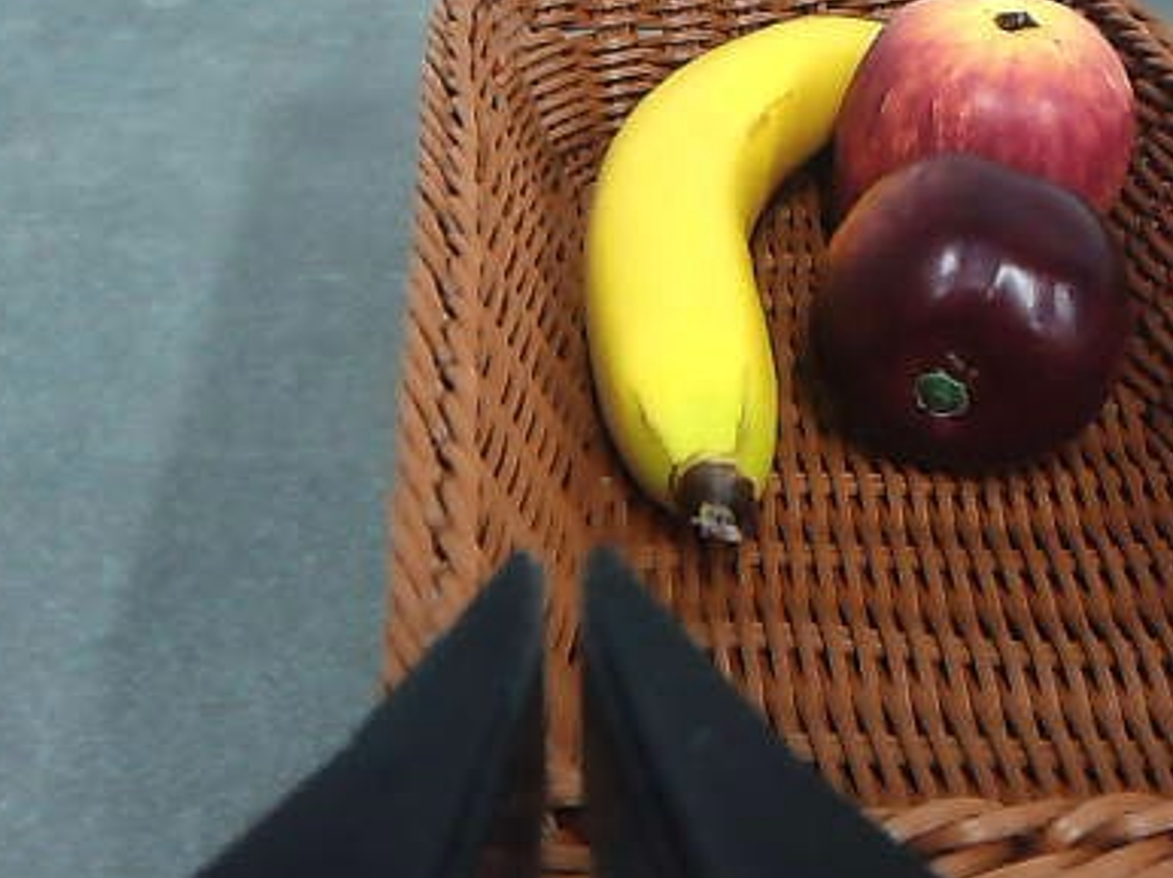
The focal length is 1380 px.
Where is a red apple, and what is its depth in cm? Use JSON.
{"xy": [983, 89], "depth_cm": 31.6}
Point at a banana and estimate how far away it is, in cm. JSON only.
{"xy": [679, 262], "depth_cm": 29.0}
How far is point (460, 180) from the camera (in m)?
0.293
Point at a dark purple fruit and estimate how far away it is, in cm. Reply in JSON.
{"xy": [970, 305], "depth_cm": 26.9}
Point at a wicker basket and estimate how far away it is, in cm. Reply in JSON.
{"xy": [484, 293], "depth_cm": 26.2}
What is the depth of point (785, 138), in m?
0.358
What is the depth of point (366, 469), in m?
0.305
